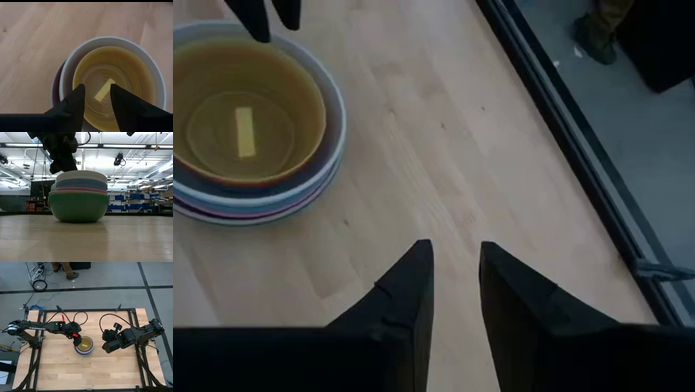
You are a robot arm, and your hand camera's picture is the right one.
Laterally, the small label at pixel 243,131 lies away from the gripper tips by 16.3cm to the left.
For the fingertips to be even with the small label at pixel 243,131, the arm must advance 21.2cm.
